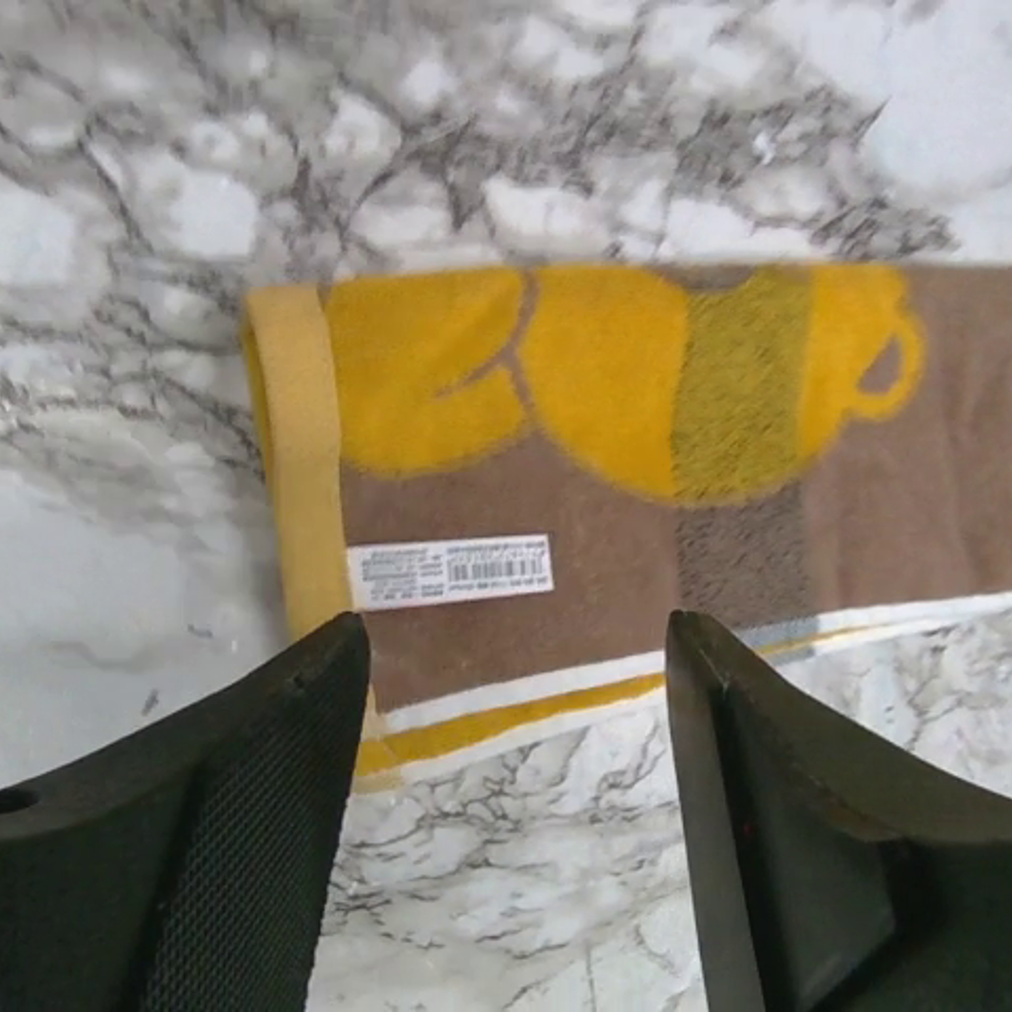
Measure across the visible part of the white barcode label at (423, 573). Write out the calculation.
True size: about 5.4 cm
Endpoints: (351, 579), (549, 563)
Apparent size = sqrt((549 - 351)^2 + (579 - 563)^2) = 199 px
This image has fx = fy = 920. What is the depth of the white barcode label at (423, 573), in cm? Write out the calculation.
Depth = focal length * true size / apparent size = 920 * 5.4 / 199 = 25.0 cm
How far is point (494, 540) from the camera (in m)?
0.24
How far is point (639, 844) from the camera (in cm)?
27.9
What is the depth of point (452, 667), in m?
0.24
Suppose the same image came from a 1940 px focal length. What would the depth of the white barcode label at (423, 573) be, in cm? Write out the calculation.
Depth = focal length * true size / apparent size = 1940 * 5.4 / 199 = 52.6 cm
